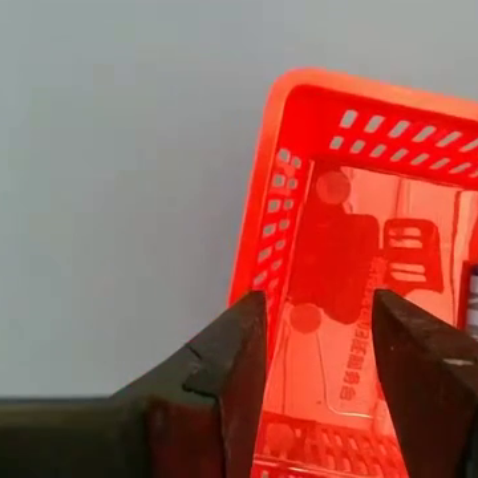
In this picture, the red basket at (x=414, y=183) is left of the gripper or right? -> The red basket at (x=414, y=183)? right.
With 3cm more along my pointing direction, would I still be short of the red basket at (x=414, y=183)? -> Yes
